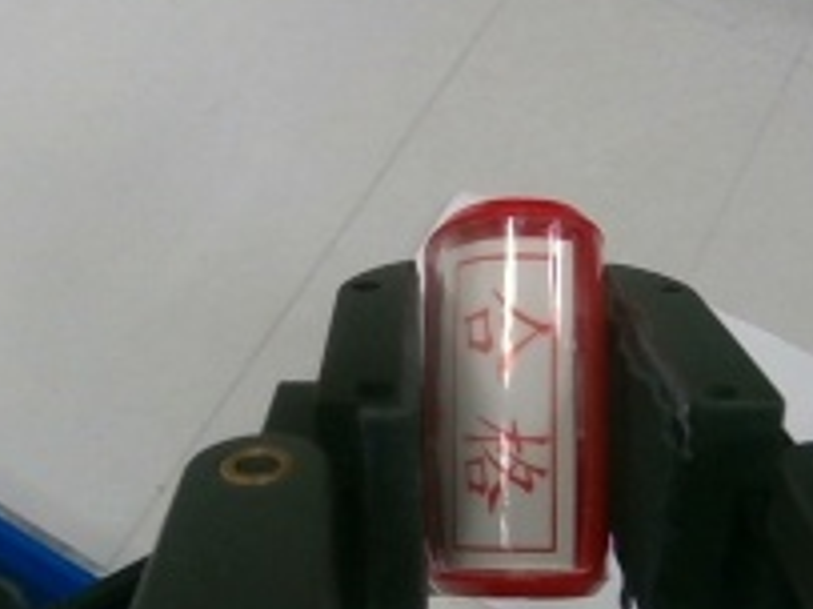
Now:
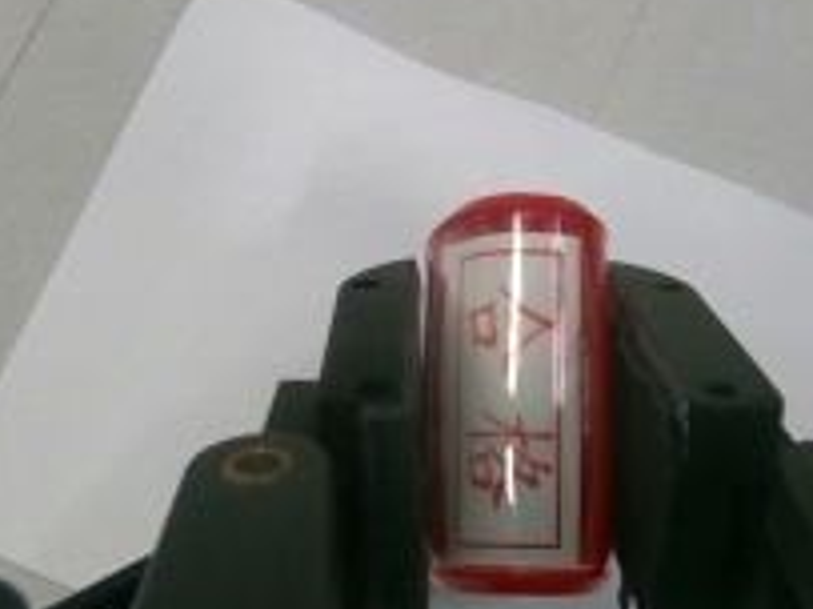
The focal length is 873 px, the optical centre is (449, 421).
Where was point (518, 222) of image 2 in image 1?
moved
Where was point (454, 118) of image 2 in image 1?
hidden
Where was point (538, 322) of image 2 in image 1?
moved
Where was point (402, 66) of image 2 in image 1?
hidden
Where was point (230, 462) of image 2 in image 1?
on the gripper
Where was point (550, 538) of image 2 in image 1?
moved
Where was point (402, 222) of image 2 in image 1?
hidden
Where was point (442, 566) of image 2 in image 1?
on the gripper
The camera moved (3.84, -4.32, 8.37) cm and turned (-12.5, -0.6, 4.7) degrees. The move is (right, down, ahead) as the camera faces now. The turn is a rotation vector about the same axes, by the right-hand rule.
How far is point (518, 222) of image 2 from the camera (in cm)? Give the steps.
In image 1: it moved, so can't triangulate
Depth by eye ≈ 10.4 cm
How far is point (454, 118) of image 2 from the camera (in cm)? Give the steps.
In image 1: hidden, so can't triangulate
Depth by eye ≈ 14.5 cm
